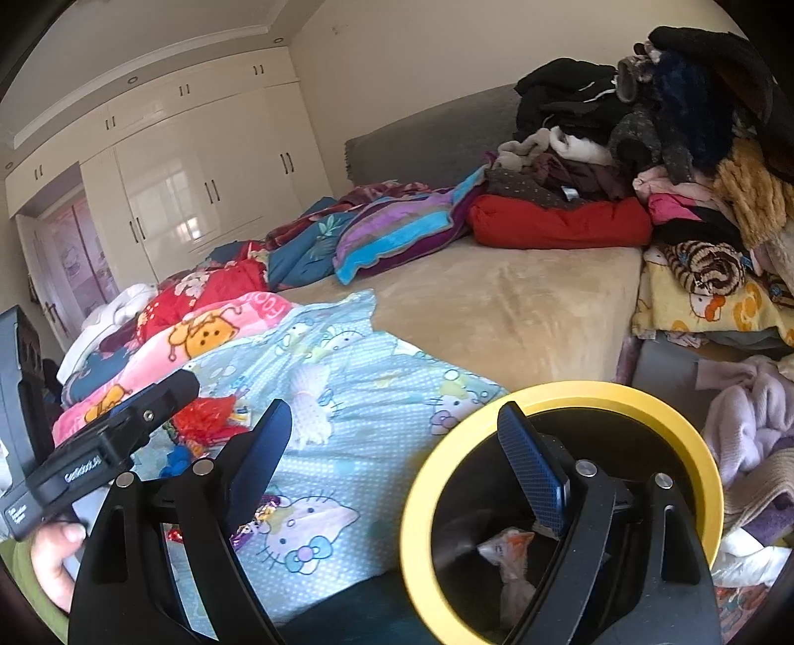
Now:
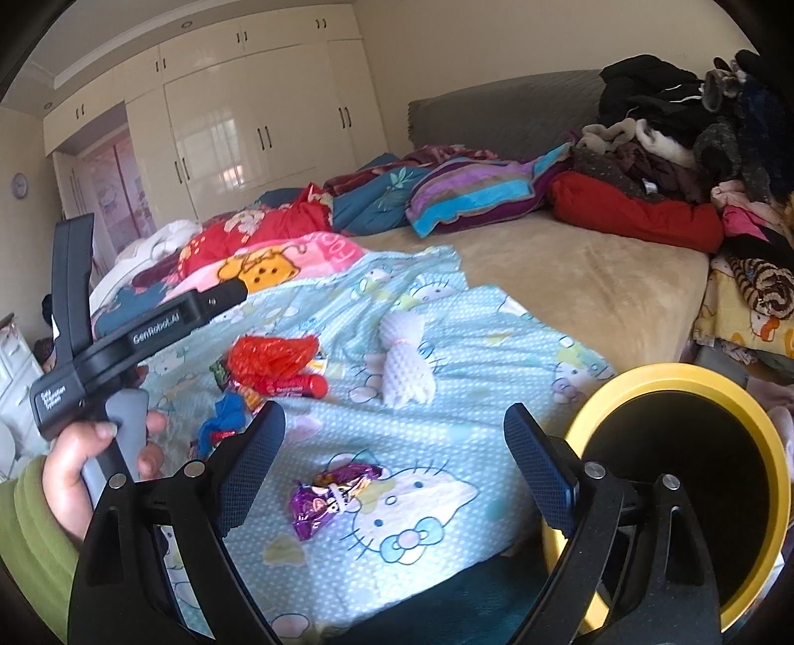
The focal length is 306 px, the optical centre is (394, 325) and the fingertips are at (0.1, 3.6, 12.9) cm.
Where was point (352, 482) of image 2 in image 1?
[260, 509]
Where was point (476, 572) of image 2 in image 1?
[368, 583]
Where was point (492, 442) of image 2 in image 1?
[371, 474]
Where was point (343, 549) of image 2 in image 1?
[258, 562]
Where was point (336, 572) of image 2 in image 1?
[255, 580]
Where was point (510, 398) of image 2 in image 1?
[390, 434]
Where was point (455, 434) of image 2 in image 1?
[341, 468]
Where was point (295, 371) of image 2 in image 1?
[220, 425]
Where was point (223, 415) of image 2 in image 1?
[173, 464]
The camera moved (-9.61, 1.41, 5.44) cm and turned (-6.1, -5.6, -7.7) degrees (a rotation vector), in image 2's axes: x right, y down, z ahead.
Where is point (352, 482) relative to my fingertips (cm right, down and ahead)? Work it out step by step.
Same point in image 1: (260, 509)
Lens distortion: too large to triangulate
Depth by eye ≈ 21.4 cm
Right of the camera ≈ -3.3 cm
Down from the camera ≈ 12.2 cm
Offset = (right, down, depth) - fingertips = (-3.3, 12.2, 21.4) - (0.1, 3.6, 12.9) = (-3.4, 8.6, 8.5) cm
Between the fingers? no
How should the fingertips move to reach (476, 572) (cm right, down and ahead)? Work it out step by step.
Same point in image 1: (368, 583)
Lens distortion: too large to triangulate
Depth by eye ≈ 17.4 cm
Right of the camera ≈ 6.4 cm
Down from the camera ≈ 19.3 cm
Offset = (right, down, depth) - fingertips = (6.4, 19.3, 17.4) - (0.1, 3.6, 12.9) = (6.3, 15.7, 4.5) cm
Between the fingers? no
